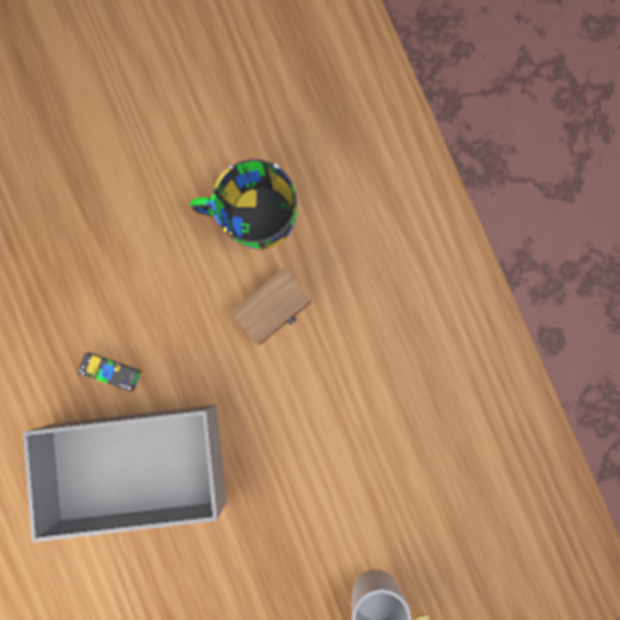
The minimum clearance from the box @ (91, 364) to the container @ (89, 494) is 26 millimeters.
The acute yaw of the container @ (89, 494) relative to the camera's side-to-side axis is 7°.
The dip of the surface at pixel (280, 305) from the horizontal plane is 0°.
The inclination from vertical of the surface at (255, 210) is 90°.
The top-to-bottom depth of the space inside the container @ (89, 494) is 55 millimeters.
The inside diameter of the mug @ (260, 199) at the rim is 81 millimeters.
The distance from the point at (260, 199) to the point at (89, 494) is 382 millimeters.
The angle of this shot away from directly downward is 3°.
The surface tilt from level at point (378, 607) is 0°.
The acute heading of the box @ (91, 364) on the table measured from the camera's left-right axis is 19°.
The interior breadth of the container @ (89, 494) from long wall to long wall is 103 millimeters.
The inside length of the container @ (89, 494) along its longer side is 181 millimeters.
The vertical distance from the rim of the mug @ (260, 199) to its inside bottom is 73 millimeters.
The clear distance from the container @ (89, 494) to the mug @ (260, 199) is 176 millimeters.
